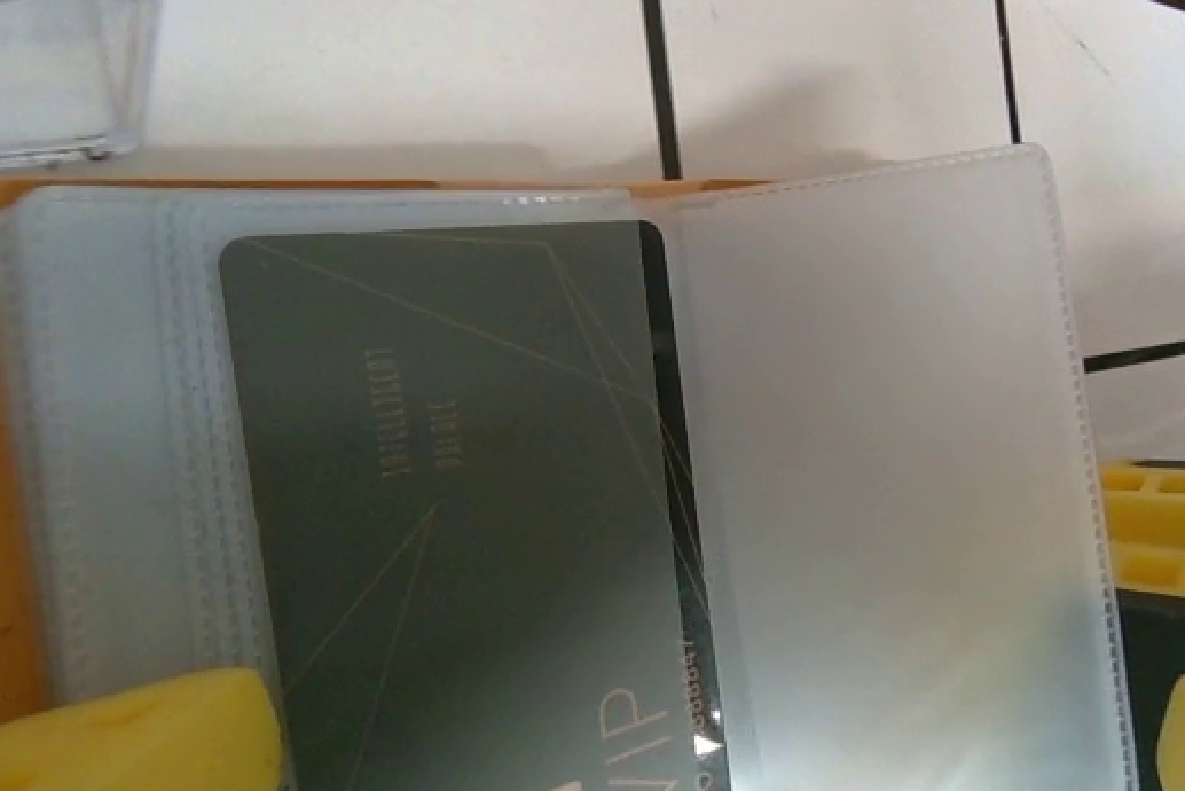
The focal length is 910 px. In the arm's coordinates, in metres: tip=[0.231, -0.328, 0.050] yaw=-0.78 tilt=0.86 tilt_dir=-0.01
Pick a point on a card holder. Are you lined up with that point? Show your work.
Card holder: pixel (917, 627)
Where the gripper would land if lowered vertically: (586, 674)
Offset right in the image ≈ 0.042 m
Offset up in the image ≈ 0.003 m
Image right, in the arm's axes = (cos(yaw), sin(yaw)) = (cos(-0.78), sin(-0.78)) = (0.711, -0.703)
Image up, in the arm's axes = (-sin(yaw), cos(yaw)) = (0.703, 0.711)
Move = offset right · image right + offset up · image up = 0.042 · (0.711, -0.703) + 0.003 · (0.703, 0.711) = (0.032, -0.027) m
Target = tip + move = (0.231, -0.328) + (0.032, -0.027) = (0.263, -0.355) m
Length of the move = √(0.032² + (-0.027)²) = 0.042 m
Lined up (within 0.02 m)? 0.042 ≥ 0.02, so no
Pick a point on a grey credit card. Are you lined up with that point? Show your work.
Grey credit card: pixel (464, 416)
Where the gripper would land if lowered vertically: (586, 674)
Offset right in the image ≈ -0.018 m
Offset up in the image ≈ 0.032 m
Image right, in the arm's axes = (cos(yaw), sin(yaw)) = (cos(-0.78), sin(-0.78)) = (0.711, -0.703)
Image up, in the arm's axes = (-sin(yaw), cos(yaw)) = (0.703, 0.711)
Move = offset right · image right + offset up · image up = -0.018 · (0.711, -0.703) + 0.032 · (0.703, 0.711) = (0.010, 0.035) m
Target = tip + move = (0.231, -0.328) + (0.010, 0.035) = (0.241, -0.293) m
Length of the move = √(0.010² + 0.035²) = 0.036 m
Lined up (within 0.02 m)? 0.036 ≥ 0.02, so no
